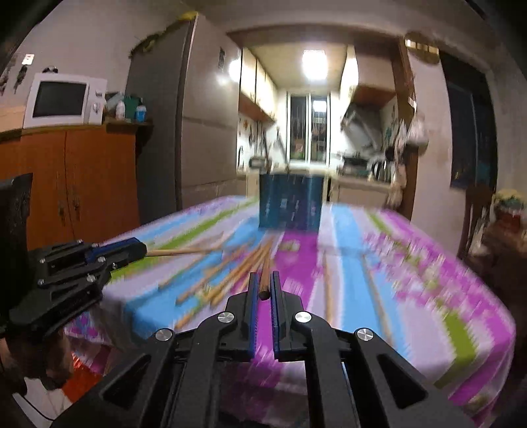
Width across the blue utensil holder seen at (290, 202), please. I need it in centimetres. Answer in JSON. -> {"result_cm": 14.4}
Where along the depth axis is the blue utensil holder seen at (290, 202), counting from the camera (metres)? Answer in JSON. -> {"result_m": 0.447}
